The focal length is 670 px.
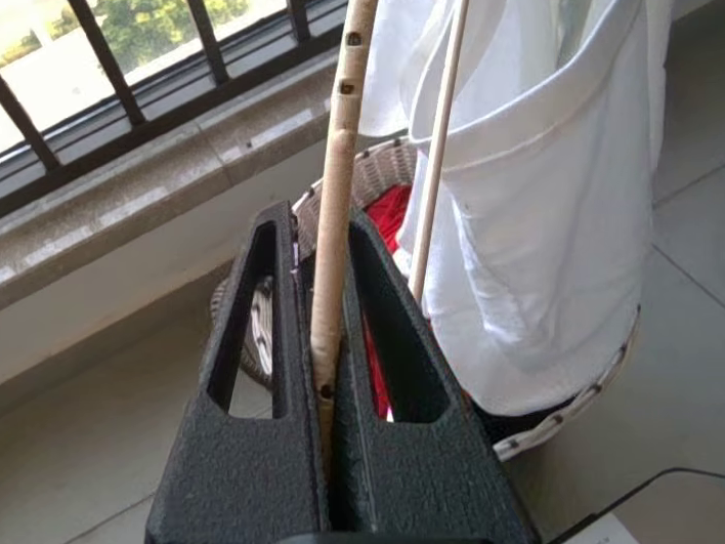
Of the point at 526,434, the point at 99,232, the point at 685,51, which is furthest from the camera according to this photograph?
the point at 685,51

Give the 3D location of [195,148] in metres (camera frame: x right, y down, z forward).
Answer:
(-0.249, -0.184, 0.953)

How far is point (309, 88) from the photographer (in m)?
0.985

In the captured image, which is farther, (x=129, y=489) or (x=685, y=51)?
(x=685, y=51)

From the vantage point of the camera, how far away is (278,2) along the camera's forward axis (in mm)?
964

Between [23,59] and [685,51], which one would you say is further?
[685,51]

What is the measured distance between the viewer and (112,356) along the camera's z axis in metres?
1.124

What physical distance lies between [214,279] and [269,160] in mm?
259

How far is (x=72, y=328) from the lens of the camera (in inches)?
39.68

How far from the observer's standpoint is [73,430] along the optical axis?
3.466 feet

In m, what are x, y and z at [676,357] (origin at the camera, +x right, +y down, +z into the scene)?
(0.453, 0.124, 1.073)

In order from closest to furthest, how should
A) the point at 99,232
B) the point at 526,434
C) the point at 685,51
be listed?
the point at 526,434 < the point at 99,232 < the point at 685,51

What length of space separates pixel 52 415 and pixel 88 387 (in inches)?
2.97

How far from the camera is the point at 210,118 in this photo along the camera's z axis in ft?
3.177

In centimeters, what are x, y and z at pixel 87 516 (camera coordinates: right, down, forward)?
(-42.3, 37.8, 97.7)

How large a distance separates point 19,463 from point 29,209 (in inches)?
17.12

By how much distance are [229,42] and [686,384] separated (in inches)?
32.71

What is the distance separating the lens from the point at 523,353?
0.581 meters

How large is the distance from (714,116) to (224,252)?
2.934 ft

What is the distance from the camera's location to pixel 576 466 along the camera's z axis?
100.0 centimetres

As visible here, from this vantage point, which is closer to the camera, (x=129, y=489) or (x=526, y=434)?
(x=526, y=434)

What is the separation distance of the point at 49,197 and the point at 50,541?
525 millimetres

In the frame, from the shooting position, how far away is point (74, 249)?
0.879 m
